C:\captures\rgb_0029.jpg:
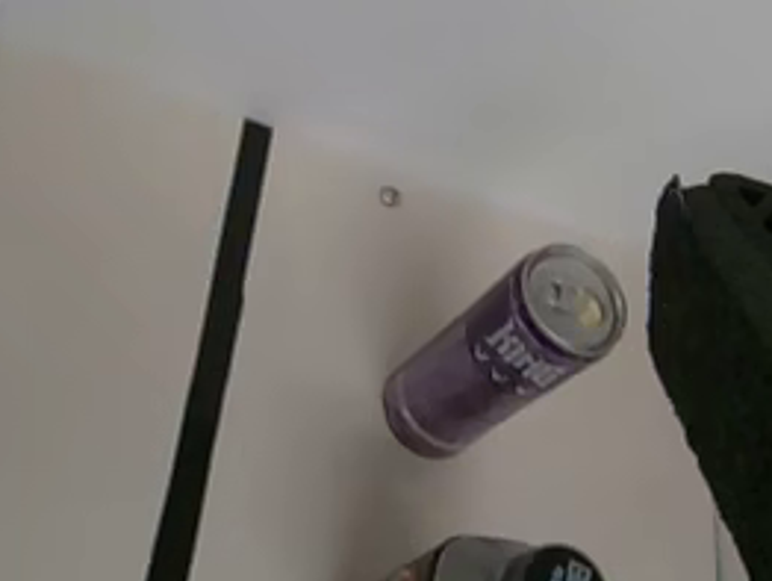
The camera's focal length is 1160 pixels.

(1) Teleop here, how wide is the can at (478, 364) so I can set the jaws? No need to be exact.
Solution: 5 cm
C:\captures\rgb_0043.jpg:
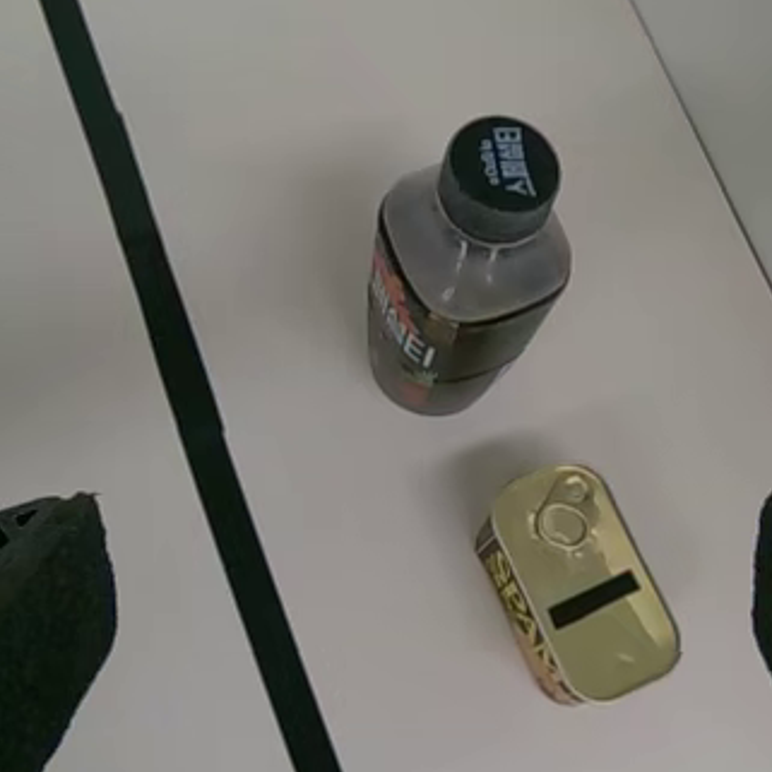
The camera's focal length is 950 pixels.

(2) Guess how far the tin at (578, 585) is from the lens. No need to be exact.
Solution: 40 cm
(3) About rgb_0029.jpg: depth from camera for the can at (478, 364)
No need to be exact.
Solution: 55 cm
